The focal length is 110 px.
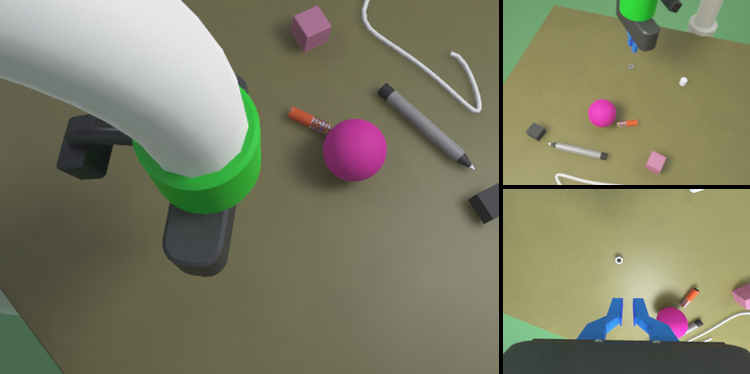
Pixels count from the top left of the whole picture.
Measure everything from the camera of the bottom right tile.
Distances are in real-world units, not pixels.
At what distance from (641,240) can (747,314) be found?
32.6 centimetres

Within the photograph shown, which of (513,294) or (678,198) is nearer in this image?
(678,198)

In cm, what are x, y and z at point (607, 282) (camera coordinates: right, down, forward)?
(-4.2, 0.2, 23.1)

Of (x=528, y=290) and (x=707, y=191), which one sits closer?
(x=707, y=191)

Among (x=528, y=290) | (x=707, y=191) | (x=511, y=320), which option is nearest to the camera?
(x=707, y=191)

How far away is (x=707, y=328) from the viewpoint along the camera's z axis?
0.308 meters

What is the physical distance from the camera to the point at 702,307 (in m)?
0.266

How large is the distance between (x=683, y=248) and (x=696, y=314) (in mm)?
185

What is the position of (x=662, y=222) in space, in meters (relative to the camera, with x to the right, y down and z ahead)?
(0.057, -0.094, 0.171)

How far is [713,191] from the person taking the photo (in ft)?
0.495

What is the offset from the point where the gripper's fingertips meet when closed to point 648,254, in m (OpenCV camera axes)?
(0.038, -0.072, 0.079)

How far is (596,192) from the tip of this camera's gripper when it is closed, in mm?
158

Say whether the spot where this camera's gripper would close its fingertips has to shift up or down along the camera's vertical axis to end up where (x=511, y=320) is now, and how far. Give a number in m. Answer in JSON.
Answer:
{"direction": "down", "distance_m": 0.477}

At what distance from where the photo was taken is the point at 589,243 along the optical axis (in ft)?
0.621

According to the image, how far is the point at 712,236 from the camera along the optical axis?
0.596 ft

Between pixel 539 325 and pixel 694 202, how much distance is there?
45.4 cm

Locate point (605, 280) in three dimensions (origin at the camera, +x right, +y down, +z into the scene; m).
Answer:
(-0.044, -0.001, 0.229)

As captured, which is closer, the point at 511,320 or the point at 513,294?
the point at 513,294

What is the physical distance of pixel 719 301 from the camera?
0.840ft

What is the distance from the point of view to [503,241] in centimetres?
19.0

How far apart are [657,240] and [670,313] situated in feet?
0.487

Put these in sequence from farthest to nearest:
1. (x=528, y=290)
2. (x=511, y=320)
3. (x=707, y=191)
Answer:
(x=511, y=320) → (x=528, y=290) → (x=707, y=191)

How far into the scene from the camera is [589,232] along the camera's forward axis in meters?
0.180

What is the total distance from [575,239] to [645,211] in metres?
0.123

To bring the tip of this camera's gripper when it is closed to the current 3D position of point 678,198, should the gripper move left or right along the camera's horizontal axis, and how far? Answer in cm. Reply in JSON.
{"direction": "right", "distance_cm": 7.3}

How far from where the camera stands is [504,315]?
4.398 feet

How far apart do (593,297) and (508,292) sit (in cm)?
19.3
